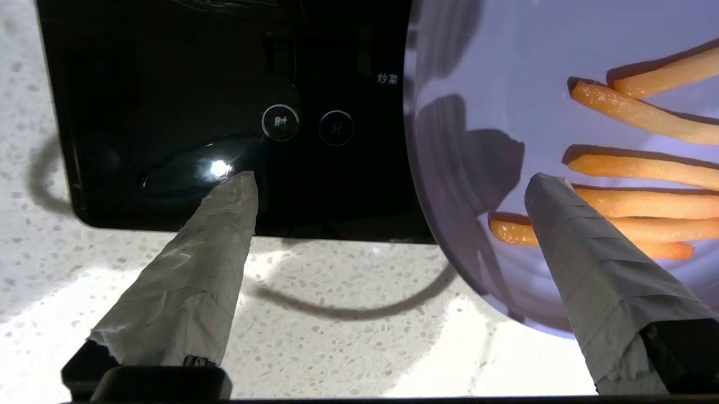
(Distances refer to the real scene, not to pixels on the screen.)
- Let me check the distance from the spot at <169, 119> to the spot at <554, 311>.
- around 16.1 cm
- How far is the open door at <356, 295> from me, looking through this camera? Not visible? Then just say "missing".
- missing
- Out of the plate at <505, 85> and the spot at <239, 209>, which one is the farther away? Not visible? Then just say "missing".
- the plate at <505, 85>
